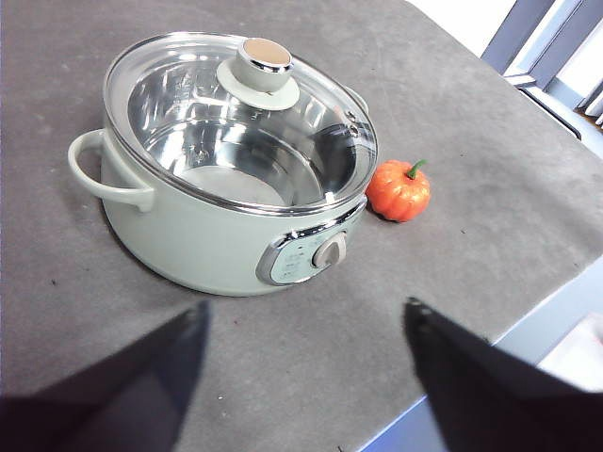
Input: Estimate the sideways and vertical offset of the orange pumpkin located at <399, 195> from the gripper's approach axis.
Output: The in-plane displacement from the gripper axis to the orange pumpkin located at <399, 195> amounts to 11.1 centimetres to the right and 7.6 centimetres down.
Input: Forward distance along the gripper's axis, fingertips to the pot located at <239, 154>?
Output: Estimated 38.9 centimetres.
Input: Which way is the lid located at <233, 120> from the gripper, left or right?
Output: Left, I think.
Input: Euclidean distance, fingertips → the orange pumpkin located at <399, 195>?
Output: Around 41.4 centimetres to the orange pumpkin located at <399, 195>.
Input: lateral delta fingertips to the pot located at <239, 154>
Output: Estimate: 8.1 centimetres to the left.
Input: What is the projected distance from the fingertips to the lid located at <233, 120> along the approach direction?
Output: Approx. 37.5 centimetres.
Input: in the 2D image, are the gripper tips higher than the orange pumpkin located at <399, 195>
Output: No.
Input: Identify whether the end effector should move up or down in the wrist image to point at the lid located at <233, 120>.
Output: Looks like up.
